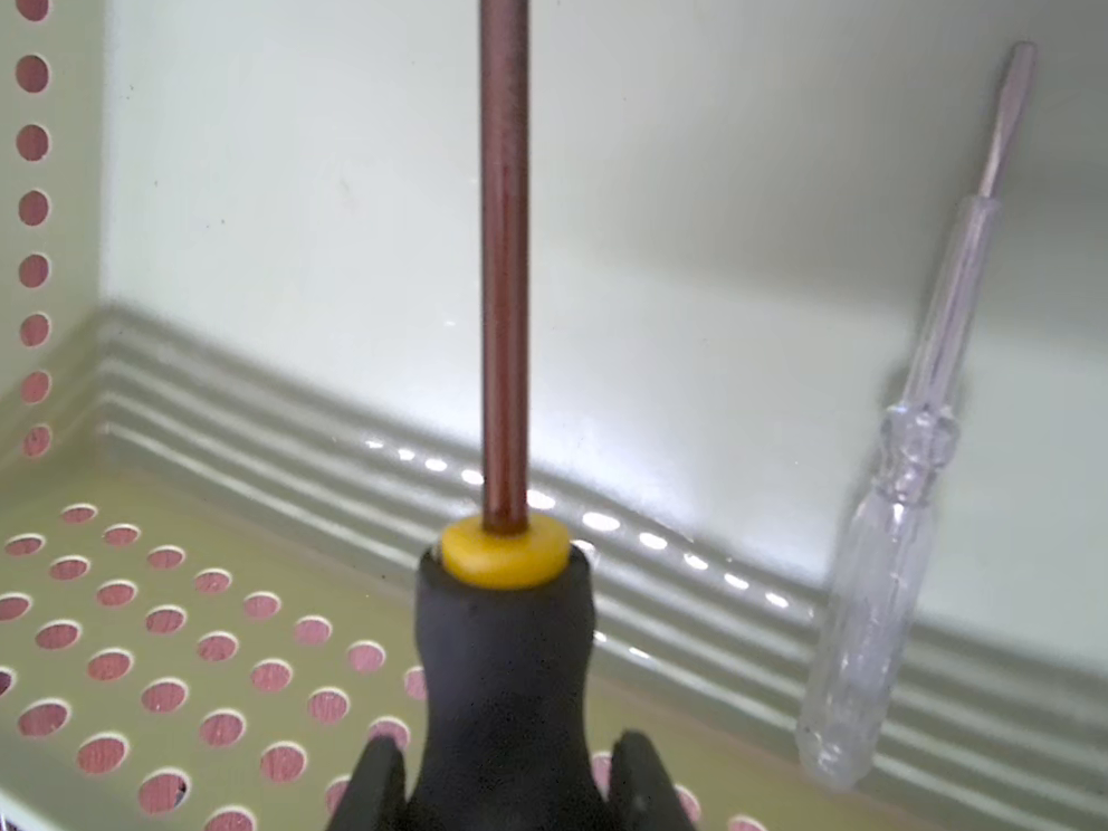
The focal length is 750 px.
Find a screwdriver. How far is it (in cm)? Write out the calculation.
Position in the image: (880, 563)
Edge pixels: (826, 784), (1003, 77)
Apparent size = sqrt((1003 - 826)**2 + (784 - 77)**2) = 729 px
True size ~ 13.5 cm
Depth = focal length * true size / apparent size = 750 * 13.5 / 729 = 13.9 cm
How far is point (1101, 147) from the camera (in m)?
0.122
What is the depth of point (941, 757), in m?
0.154
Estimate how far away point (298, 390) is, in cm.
18.9
